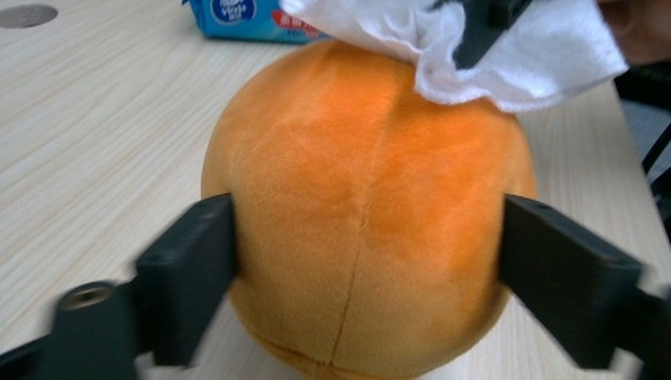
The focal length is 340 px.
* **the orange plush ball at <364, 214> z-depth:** 7.2cm
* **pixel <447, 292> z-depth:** 7.4cm
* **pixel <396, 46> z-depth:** 8.1cm
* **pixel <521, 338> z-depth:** 15.2cm
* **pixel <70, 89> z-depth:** 24.2cm
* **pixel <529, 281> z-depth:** 7.6cm
